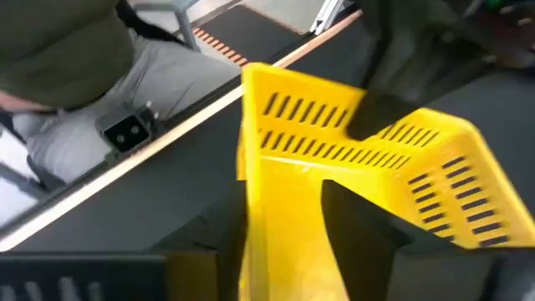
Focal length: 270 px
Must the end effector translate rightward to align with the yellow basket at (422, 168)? Yes.
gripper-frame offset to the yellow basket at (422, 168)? Right: 99mm; down: 24mm; forward: 78mm.
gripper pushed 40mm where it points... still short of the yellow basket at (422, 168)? Yes.
